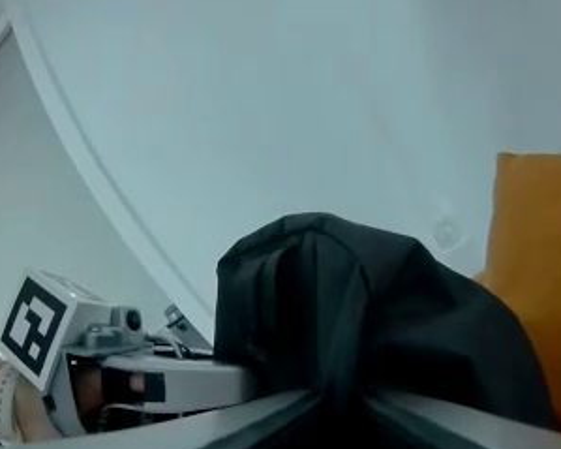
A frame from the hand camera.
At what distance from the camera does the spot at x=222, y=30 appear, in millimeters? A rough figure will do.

876 millimetres

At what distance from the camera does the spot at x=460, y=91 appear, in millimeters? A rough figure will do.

719 millimetres

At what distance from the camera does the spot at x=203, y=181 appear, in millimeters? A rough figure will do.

1007 millimetres

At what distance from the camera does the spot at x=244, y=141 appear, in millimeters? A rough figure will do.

946 millimetres

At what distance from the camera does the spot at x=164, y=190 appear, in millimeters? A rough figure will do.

1044 millimetres

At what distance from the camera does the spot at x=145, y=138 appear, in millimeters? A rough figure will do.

1002 millimetres

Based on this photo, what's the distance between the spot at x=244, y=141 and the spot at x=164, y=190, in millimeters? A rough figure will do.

354 millimetres

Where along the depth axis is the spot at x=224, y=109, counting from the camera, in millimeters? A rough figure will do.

934 millimetres

